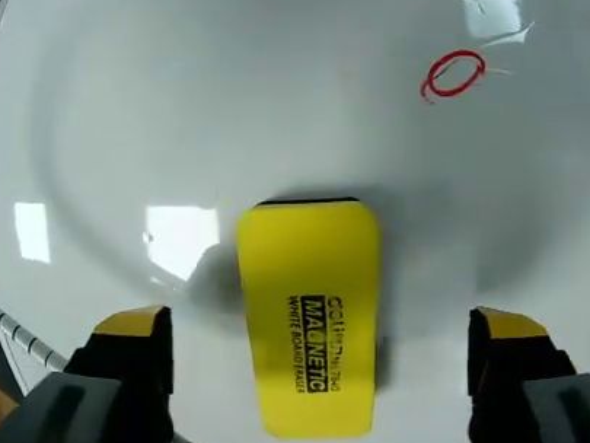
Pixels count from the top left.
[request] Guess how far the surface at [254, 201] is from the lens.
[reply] ~12.9 cm
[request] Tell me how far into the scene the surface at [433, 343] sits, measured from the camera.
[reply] ~13.4 cm
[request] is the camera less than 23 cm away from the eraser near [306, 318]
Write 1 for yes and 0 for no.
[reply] 1
